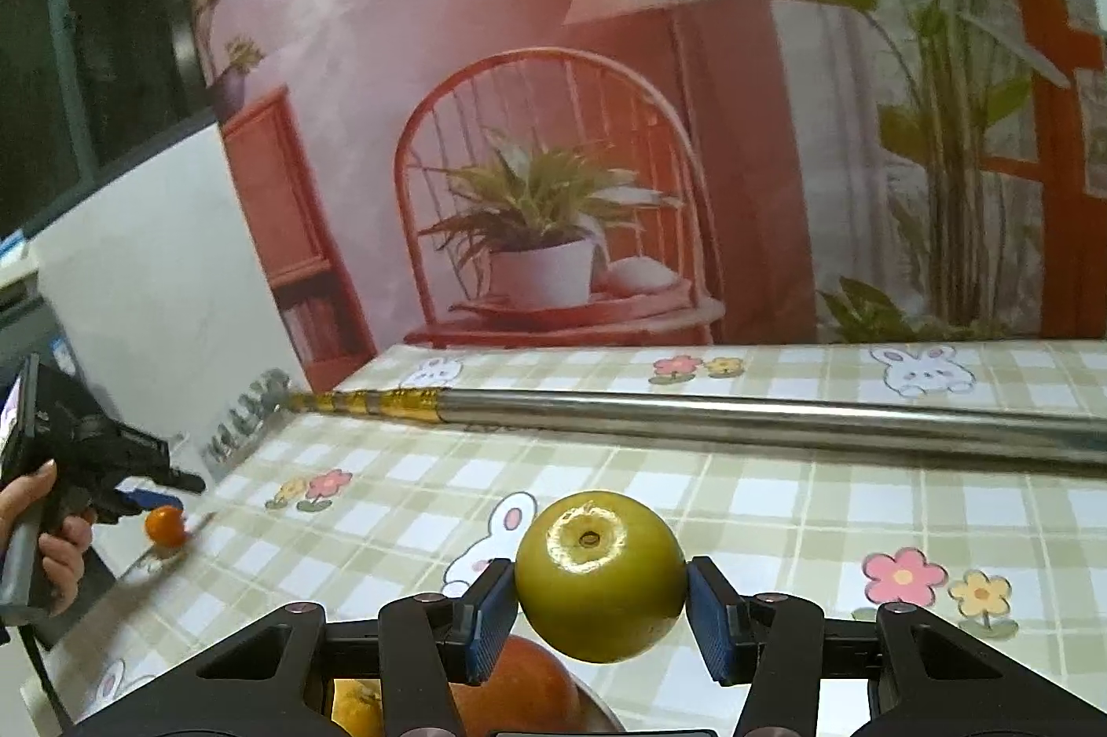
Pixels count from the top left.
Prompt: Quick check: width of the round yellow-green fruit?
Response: 0.039 m

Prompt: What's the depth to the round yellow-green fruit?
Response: 0.125 m

